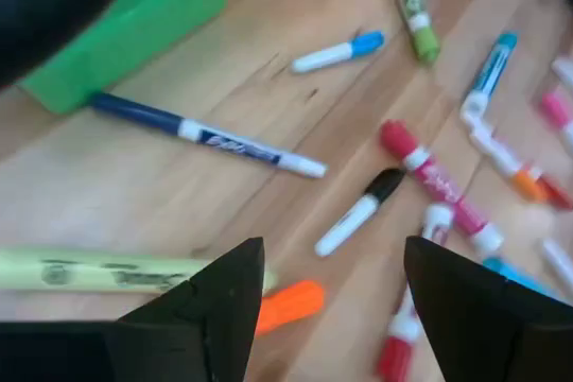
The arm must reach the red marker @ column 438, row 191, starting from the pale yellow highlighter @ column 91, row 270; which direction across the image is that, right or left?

right

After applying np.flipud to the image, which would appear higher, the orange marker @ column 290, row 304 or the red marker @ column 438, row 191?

the orange marker

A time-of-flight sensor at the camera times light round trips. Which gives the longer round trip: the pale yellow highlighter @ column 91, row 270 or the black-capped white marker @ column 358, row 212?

the black-capped white marker

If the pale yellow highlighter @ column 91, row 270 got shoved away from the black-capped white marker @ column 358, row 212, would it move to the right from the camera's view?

no

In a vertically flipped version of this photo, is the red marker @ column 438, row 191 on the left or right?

right

